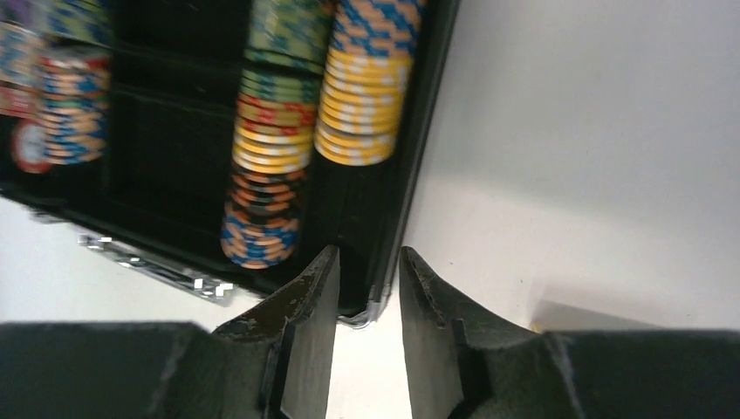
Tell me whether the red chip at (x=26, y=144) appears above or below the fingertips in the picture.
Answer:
In the picture, the red chip at (x=26, y=144) is above the fingertips.
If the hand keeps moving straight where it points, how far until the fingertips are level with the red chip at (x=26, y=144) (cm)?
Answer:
9.6 centimetres or so.
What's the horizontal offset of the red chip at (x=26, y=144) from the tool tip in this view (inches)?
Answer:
It's 8.4 inches left.
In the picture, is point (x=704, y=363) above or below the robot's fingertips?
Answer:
In the picture, point (x=704, y=363) is below the robot's fingertips.
